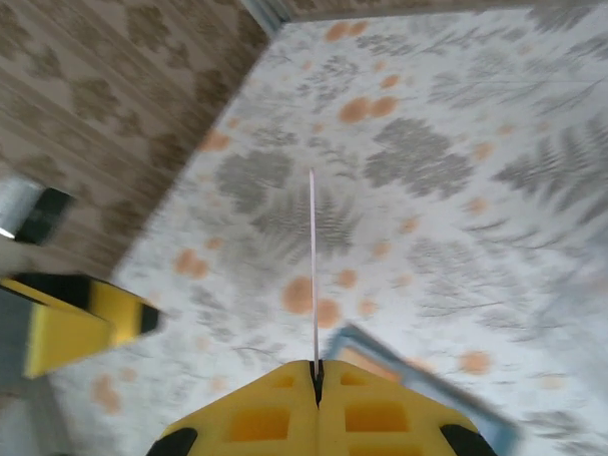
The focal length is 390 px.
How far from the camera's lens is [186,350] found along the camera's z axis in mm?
467

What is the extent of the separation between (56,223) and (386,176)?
0.298 m

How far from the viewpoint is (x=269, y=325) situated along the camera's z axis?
1.351ft

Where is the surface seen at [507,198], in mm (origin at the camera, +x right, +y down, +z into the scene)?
(172, -25, 326)

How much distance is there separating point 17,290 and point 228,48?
2.044 feet

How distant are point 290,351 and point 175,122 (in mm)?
487

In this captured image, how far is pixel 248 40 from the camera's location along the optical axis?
0.736m

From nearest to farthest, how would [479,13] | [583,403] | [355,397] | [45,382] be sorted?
[355,397], [583,403], [479,13], [45,382]

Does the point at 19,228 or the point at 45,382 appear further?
the point at 45,382

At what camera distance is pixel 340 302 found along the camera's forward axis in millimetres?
375

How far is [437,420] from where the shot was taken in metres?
0.063

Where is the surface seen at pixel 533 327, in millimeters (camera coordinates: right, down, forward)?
(164, 71, 274)

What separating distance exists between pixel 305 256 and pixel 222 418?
0.360 metres

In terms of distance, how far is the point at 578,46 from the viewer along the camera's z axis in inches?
13.77

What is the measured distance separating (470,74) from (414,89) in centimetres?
6.2

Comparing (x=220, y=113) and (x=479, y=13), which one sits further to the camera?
(x=220, y=113)

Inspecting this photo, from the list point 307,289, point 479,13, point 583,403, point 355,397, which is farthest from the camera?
point 479,13

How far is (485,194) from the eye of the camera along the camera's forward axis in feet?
1.112

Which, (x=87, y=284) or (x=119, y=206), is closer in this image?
(x=87, y=284)

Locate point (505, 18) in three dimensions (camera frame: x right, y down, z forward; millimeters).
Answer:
(216, -225, 413)

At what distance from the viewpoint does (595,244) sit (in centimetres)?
27.4

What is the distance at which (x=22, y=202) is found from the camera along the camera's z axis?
248 mm

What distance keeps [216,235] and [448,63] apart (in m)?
0.353
